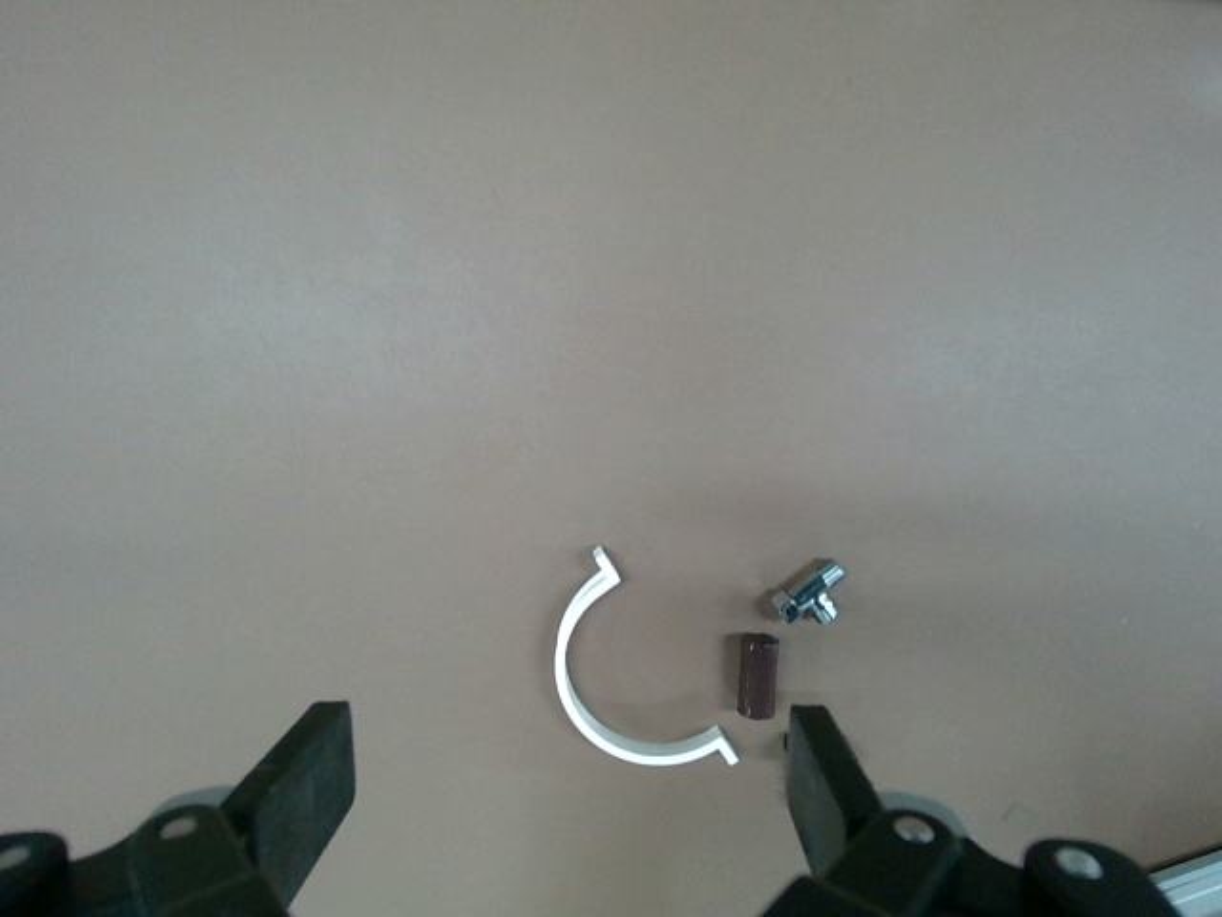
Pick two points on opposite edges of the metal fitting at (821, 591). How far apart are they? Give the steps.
True span ≈ 5.9 cm
Edge pixels: (786, 620), (845, 572)
Span in pixels = √((845 - 786)² + (620 - 572)²) = 76 px
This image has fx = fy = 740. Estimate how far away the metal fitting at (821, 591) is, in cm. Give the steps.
Depth = focal length × true span / span in pixels = 740 × 5.9 / 76 = 57.4 cm
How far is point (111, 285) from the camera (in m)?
0.544
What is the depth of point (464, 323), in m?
0.559
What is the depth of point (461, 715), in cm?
58.6
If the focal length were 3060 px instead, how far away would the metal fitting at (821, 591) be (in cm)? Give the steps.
Depth = focal length × true span / span in pixels = 3060 × 5.9 / 76 = 237.6 cm
